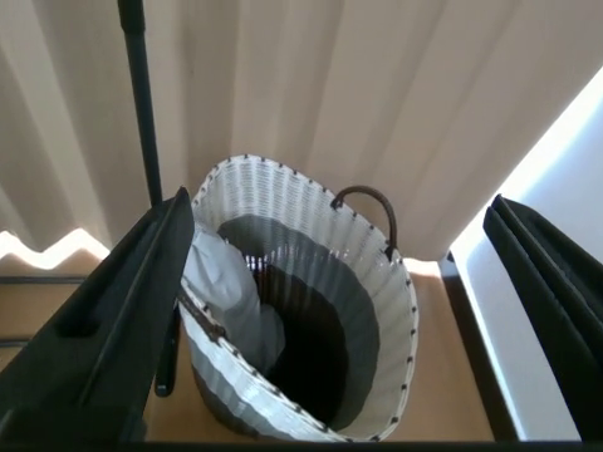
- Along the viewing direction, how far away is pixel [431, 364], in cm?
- It's roughly 107.0 cm from the lens.
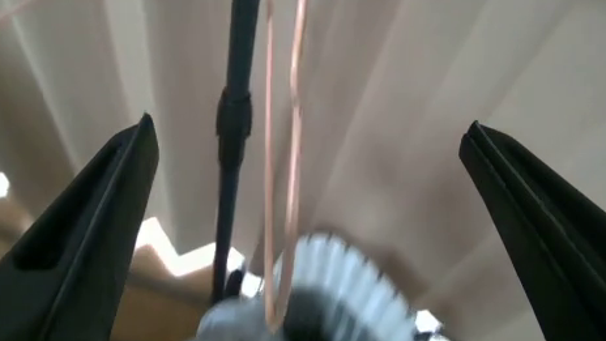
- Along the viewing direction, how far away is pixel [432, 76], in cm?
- It's roughly 55.7 cm from the lens.
